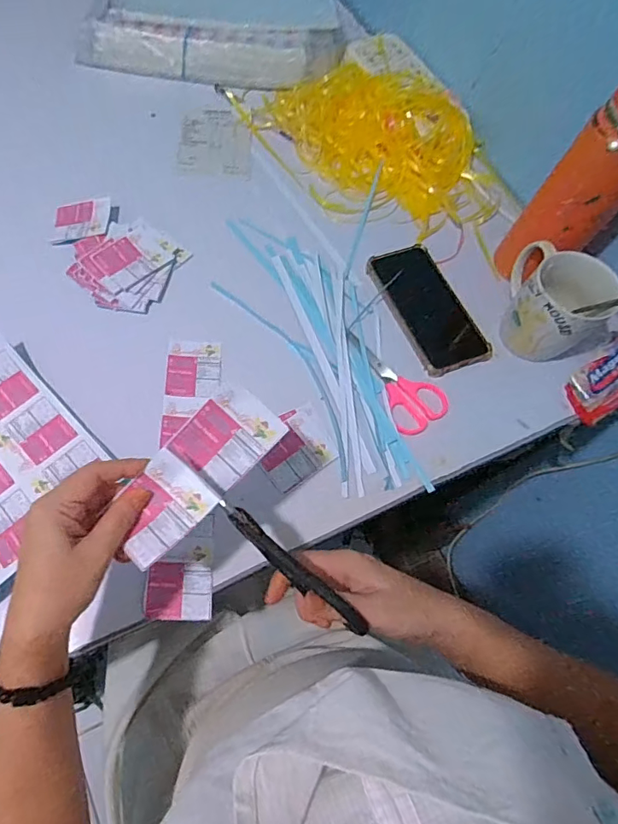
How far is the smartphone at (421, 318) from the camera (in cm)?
55.6
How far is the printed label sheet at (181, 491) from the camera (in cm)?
35.9
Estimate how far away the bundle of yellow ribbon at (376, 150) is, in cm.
65.1
